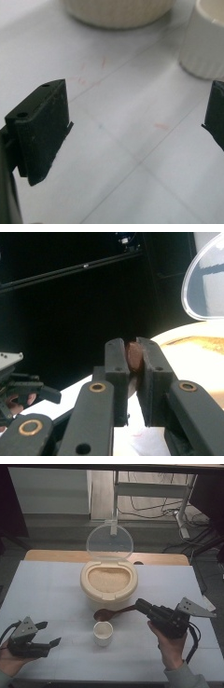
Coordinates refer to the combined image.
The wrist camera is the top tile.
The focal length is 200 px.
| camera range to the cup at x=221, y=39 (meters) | 0.175 |
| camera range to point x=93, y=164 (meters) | 0.173 |
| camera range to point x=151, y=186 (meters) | 0.162 |
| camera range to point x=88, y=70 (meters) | 0.232 |
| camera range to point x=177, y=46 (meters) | 0.254 |
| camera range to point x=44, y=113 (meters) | 0.081 |
